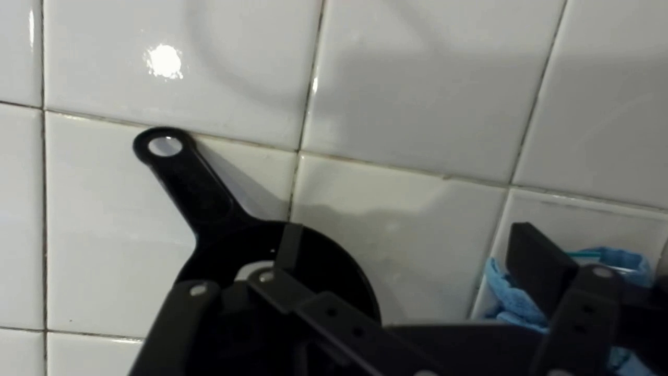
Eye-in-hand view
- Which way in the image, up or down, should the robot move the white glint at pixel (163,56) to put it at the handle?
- Down
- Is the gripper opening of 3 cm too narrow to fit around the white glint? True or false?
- False
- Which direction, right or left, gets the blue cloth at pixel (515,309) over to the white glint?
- Left
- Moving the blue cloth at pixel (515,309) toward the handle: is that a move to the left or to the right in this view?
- Left
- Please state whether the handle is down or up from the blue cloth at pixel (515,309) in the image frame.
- Up
